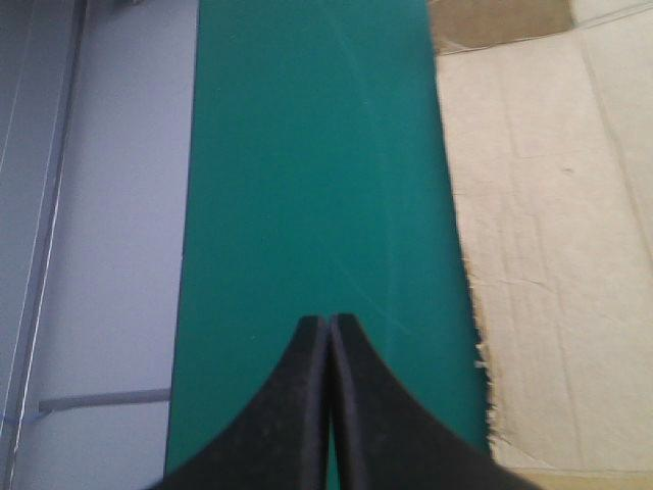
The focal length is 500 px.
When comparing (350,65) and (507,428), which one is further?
(350,65)

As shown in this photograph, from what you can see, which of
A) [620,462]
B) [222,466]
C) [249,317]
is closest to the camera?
[222,466]

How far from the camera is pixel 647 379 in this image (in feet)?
0.840

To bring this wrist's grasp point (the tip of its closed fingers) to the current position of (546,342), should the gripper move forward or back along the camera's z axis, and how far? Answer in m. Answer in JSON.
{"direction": "forward", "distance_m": 0.159}

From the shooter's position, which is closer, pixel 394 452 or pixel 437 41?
pixel 394 452

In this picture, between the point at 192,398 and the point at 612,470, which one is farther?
the point at 192,398

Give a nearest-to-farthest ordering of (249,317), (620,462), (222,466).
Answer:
(222,466) → (620,462) → (249,317)

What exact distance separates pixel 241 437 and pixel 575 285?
0.857 ft

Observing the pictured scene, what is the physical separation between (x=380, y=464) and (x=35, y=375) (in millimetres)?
610

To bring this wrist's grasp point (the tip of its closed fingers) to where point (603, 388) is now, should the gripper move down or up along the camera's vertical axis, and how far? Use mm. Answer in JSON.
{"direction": "down", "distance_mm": 55}

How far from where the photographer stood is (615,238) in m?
0.282

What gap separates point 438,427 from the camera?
0.073 m

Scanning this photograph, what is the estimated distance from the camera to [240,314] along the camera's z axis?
37.3 cm

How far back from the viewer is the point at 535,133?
31.9 cm

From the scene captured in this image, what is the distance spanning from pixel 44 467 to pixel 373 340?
37.8 cm

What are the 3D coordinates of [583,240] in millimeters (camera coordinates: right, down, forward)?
(148, 12, 289)

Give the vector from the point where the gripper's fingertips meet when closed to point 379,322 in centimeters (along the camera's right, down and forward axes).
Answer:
(3.5, 3.4, 20.5)

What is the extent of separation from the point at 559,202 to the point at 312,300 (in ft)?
0.554

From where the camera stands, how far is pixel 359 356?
94 millimetres

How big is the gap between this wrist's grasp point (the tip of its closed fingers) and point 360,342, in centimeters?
2.2

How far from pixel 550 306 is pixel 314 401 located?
24.2 cm

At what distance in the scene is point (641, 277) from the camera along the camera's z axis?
271 mm

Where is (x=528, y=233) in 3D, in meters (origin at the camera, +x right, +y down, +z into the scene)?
(0.123, 0.008, 0.302)

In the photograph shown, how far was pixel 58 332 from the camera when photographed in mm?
566

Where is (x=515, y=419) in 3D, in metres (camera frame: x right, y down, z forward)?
(0.104, 0.107, 0.274)

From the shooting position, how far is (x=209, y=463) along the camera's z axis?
0.064m

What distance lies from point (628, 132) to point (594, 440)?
0.172 meters
